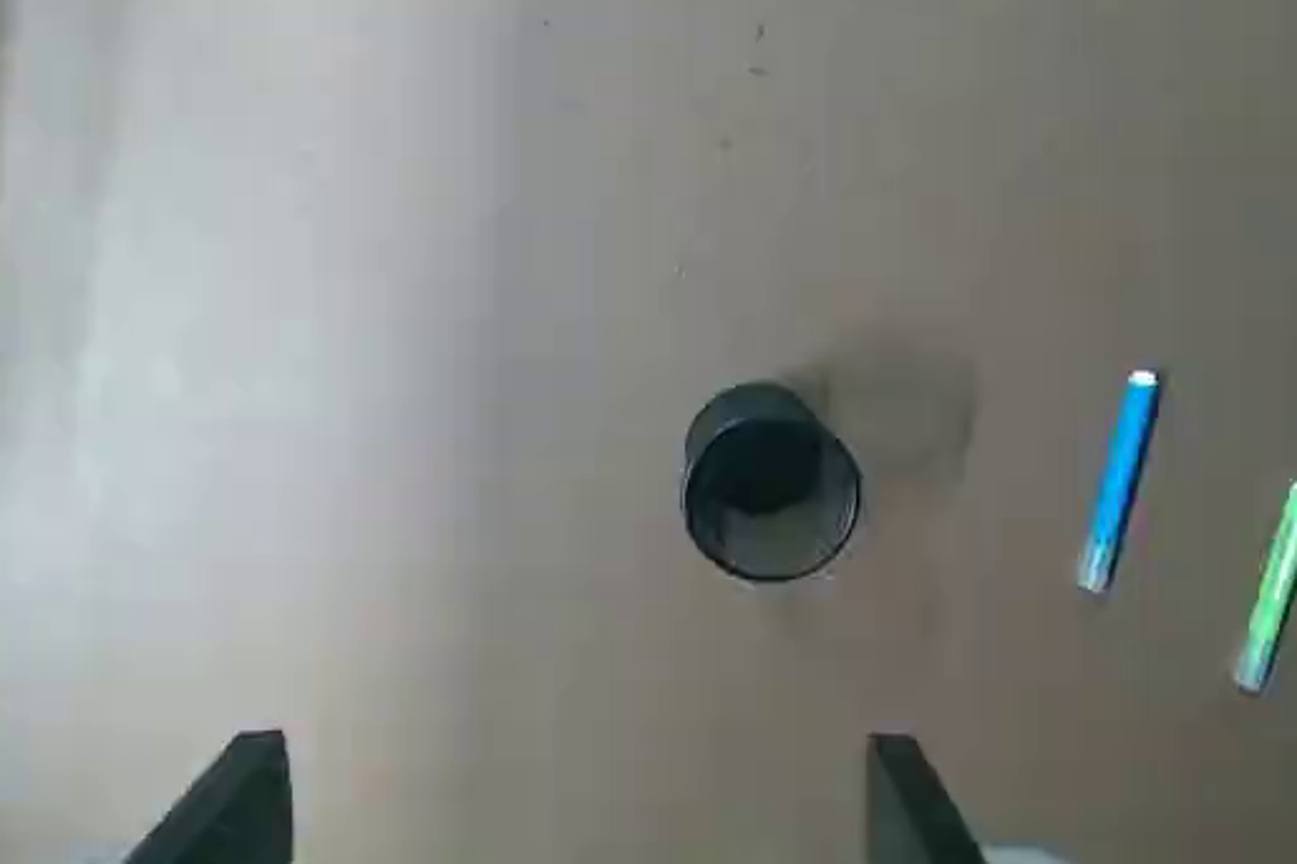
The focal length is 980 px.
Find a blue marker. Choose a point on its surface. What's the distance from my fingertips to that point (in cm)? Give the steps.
Where the fingertips would meet: at (584, 744), depth ≈ 15.6 cm
Blue marker: at (1134, 421), depth ≈ 57.6 cm
Ahead = object depth - fingertip depth = 57.6 - 15.6 = 42.0 cm
Right of the fingertips ≈ 30.3 cm
Down from the fingertips ≈ -4.3 cm
Total distance = sqrt(ahead^2 + right^2 + down^2) = sqrt(42.0^2 + 30.3^2 + (-4.3)^2) = 52.0 cm
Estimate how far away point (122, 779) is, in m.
0.650
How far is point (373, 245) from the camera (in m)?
0.574
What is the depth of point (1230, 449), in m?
0.577
